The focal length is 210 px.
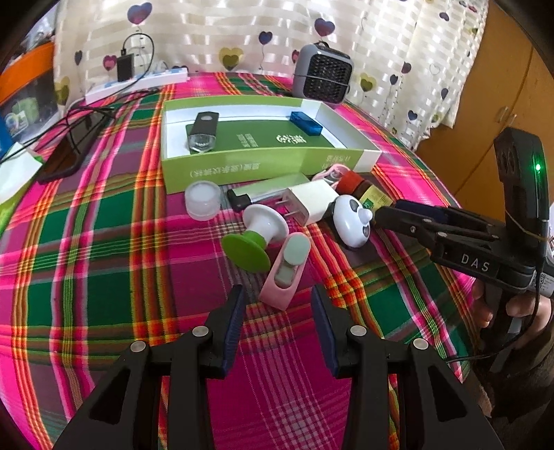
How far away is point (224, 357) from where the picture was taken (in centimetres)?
6.6

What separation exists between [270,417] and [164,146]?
208mm

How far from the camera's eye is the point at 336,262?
0.157 metres

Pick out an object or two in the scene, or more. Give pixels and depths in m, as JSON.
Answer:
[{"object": "white charger", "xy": [312, 203], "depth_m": 0.162}, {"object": "black flashlight", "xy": [203, 133], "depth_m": 0.182}, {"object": "pink clip", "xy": [286, 268], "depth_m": 0.122}, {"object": "blue stick", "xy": [306, 123], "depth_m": 0.266}, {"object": "green box", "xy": [263, 164], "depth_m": 0.176}, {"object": "round translucent cap", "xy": [203, 201], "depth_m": 0.143}]

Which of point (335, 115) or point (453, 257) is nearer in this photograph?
point (453, 257)

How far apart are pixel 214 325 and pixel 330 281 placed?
92 mm

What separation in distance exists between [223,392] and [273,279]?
0.235 feet

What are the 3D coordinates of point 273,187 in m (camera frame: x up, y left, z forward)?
(0.040, 0.003, 0.178)

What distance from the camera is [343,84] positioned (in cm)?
32.9

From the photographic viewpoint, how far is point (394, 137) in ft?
1.291

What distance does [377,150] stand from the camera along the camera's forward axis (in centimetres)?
22.9

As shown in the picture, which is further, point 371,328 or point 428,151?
point 428,151

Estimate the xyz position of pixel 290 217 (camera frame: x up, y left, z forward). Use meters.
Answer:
(0.014, -0.011, 0.167)

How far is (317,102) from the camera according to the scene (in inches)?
11.40

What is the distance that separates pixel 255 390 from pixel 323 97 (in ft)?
1.466

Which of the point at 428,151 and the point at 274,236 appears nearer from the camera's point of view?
the point at 274,236

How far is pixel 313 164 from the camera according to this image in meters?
0.199

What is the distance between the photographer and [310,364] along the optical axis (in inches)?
4.29
